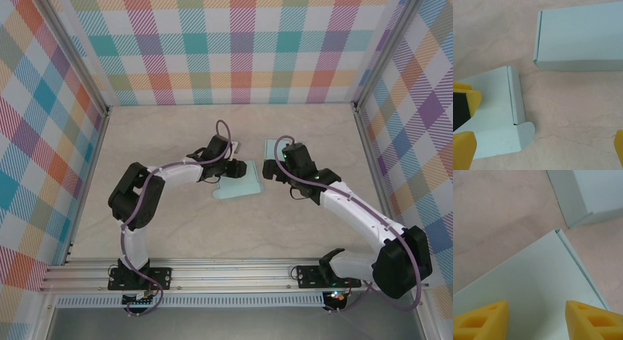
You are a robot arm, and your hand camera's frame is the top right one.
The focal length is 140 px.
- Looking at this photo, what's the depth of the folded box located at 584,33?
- Around 8.6 inches.
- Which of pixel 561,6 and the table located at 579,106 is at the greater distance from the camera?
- Pixel 561,6.
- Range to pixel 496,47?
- Around 12.3 inches.
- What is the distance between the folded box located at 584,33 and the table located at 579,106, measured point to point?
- Around 4.7 inches.
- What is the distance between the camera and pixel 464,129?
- Around 9.4 inches.
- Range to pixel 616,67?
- Around 8.7 inches.
